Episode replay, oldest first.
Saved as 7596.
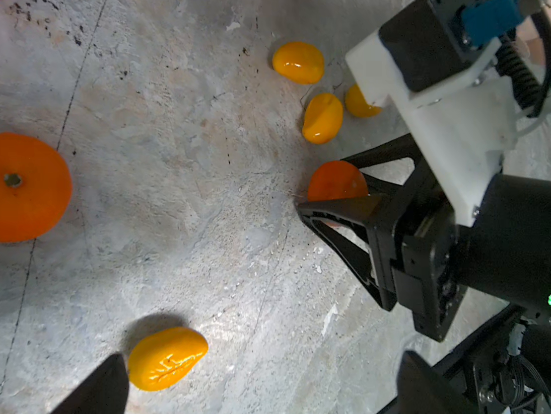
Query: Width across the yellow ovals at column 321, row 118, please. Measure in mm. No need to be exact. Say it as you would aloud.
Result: twenty-seven millimetres
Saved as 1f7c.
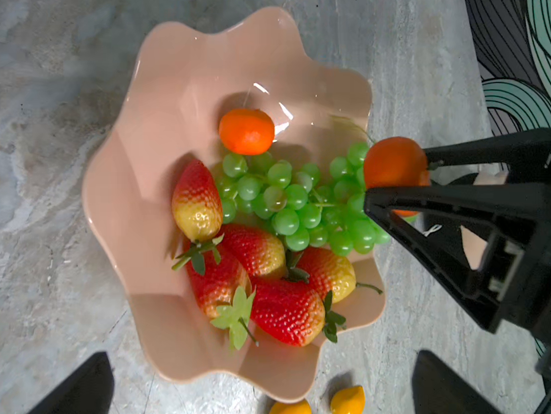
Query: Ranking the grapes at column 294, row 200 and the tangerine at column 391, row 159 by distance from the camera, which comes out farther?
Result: the grapes
